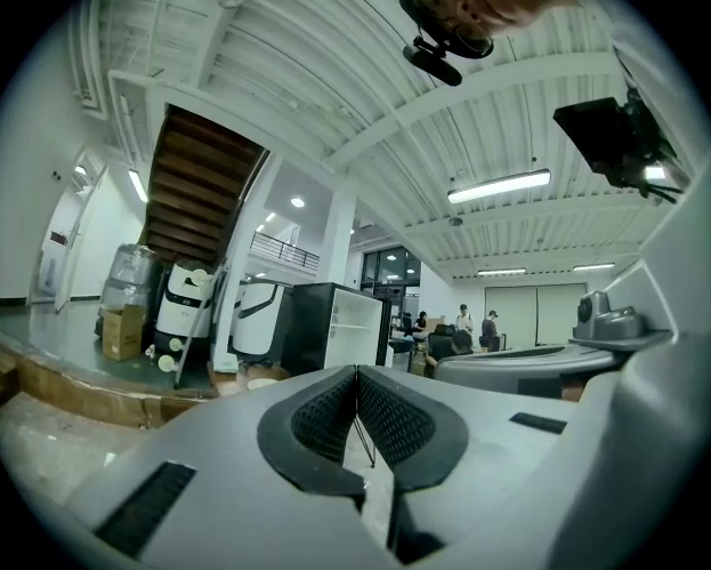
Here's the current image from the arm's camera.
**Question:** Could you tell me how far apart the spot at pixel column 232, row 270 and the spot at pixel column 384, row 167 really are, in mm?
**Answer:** 2579 millimeters

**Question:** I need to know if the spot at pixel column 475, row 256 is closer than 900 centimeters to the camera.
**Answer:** yes

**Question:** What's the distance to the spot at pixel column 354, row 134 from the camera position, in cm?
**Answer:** 187.7 centimeters

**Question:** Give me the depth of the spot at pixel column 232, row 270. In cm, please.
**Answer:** 155.0 centimeters

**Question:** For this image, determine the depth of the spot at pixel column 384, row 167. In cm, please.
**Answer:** 241.5 centimeters

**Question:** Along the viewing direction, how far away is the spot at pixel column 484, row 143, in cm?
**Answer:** 158.6 centimeters

